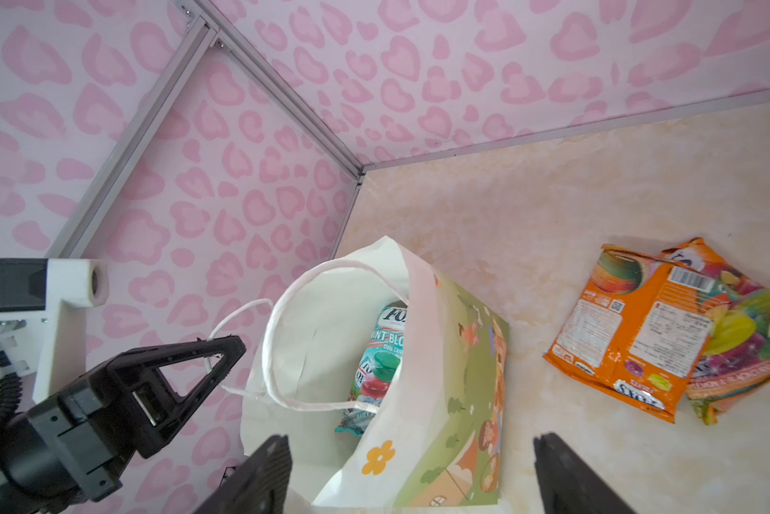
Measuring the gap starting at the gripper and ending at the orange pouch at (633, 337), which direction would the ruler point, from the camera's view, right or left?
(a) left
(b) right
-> (b) right
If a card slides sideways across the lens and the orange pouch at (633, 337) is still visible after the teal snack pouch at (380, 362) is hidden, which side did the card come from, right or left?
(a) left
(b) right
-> (a) left
